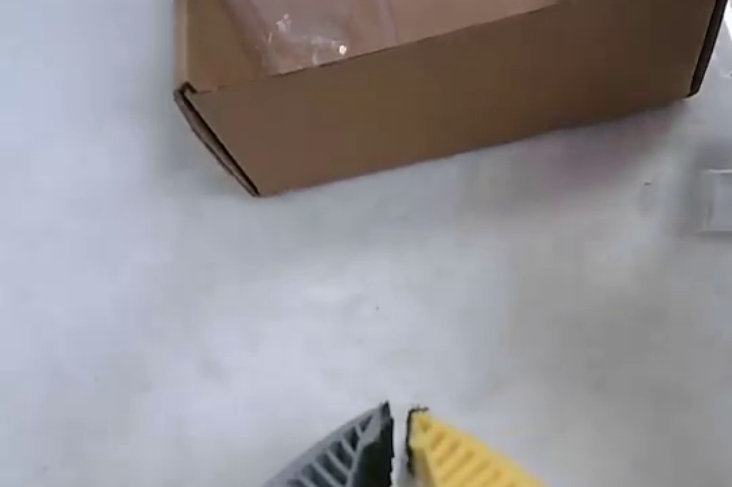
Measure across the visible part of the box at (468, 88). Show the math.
Actual span ≈ 16.4 cm
Edges: (175, 88), (698, 88)
Span in pixels = 698 − 175 = 523 px
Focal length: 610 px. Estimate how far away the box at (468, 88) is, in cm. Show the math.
Depth = focal length × actual span / span in pixels = 610 × 16.4 / 523 = 19.1 cm
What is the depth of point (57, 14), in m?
0.280
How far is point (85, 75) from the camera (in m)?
0.261
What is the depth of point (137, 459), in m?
0.186
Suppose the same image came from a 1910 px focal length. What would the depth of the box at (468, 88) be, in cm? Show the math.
Depth = focal length × actual span / span in pixels = 1910 × 16.4 / 523 = 59.9 cm
